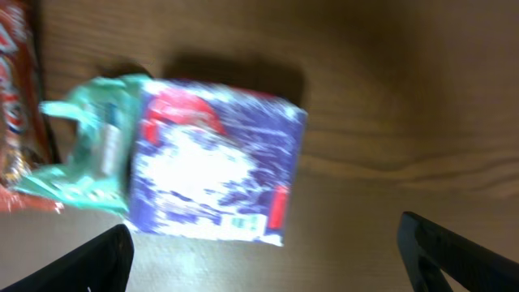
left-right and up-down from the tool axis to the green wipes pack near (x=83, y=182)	13.2 cm left / 3.7 cm down
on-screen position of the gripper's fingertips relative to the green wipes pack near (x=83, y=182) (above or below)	below
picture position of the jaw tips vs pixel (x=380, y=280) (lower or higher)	higher
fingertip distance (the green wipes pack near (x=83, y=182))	16.6 cm
